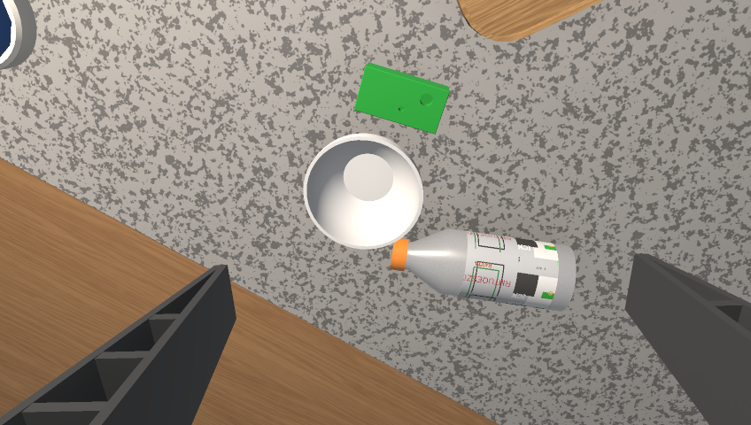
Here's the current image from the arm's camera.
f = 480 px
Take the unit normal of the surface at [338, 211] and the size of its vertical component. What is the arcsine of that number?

approximately 38°

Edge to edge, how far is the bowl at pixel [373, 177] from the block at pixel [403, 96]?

approximately 0.6 in

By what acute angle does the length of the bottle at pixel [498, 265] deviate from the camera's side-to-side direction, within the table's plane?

approximately 7°

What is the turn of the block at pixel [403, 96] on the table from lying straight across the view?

approximately 16°

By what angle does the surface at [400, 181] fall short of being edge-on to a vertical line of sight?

approximately 51°

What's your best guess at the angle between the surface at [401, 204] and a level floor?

approximately 50°

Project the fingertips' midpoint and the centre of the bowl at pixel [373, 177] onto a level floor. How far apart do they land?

approximately 3.7 in

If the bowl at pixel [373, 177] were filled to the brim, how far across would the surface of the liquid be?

approximately 3.8 in

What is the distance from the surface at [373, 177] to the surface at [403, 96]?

approximately 3.4 in

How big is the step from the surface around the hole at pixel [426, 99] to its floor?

approximately 0.4 in

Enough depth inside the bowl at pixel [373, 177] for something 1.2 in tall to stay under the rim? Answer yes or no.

yes

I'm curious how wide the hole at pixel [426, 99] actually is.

approximately 0.4 in

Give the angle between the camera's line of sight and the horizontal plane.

approximately 66°

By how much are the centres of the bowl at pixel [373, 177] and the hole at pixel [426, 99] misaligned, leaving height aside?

approximately 3.7 in

